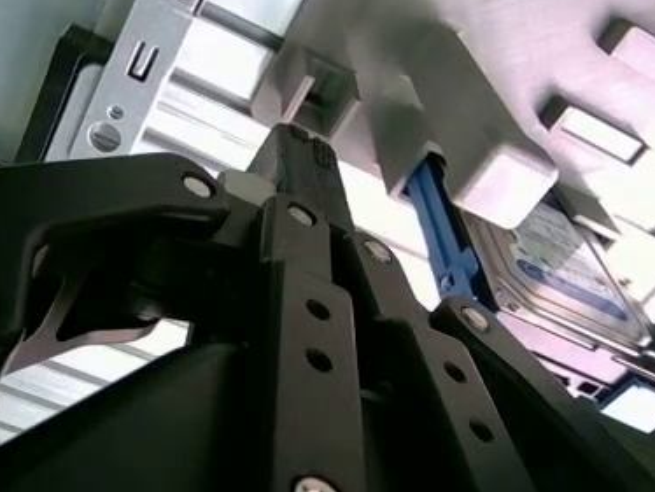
At what distance from the camera does the point at [470, 95] appear in millimeters? Tell me briefly.
Answer:
286 mm or so.
Please report the distance between the lens and the point at [480, 443]. (in millimeters) Tell me briefly.
Answer:
86 mm or so.
Is the point at [468, 415] further away from the camera than the point at [289, 210]?
Answer:
No
What's the as-the-crow-flies distance from the point at [289, 210] to the point at [56, 37] in millimeters? Answer in a sentence.
Answer:
I get 112 mm.
depth from camera for the point at [56, 37]
(in millimeters) Tell me briefly.
Answer:
About 191 mm.
